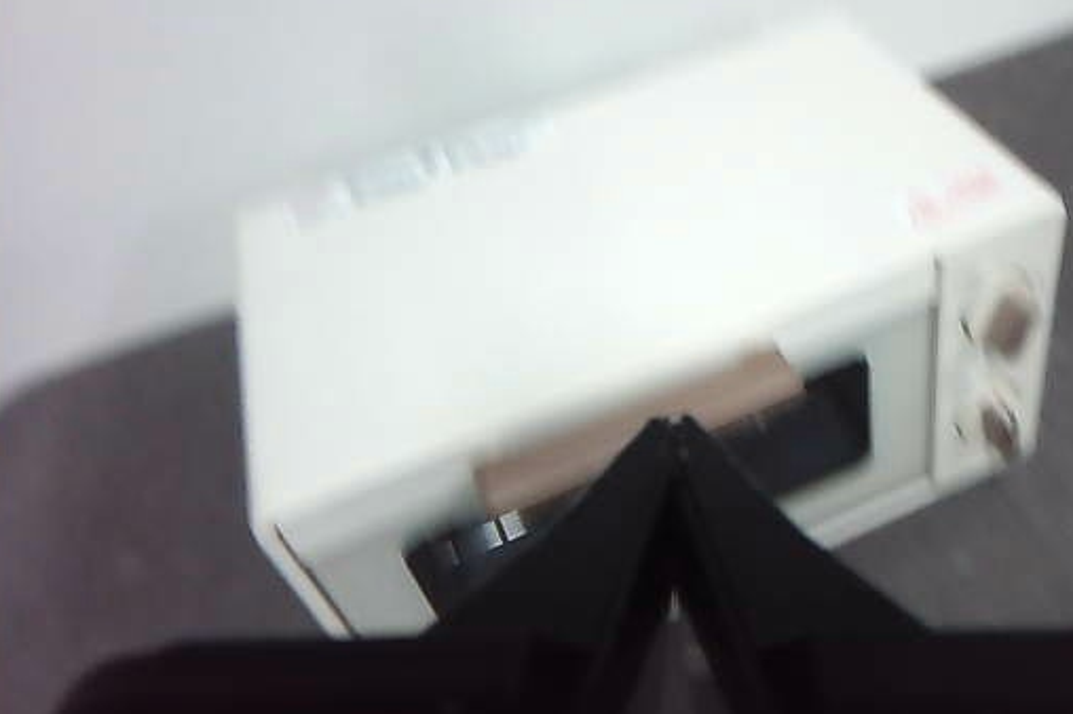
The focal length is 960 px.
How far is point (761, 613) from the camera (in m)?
0.081
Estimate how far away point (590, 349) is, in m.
0.396
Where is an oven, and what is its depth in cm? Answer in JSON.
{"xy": [636, 320], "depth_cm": 40.4}
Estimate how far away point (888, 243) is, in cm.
41.3
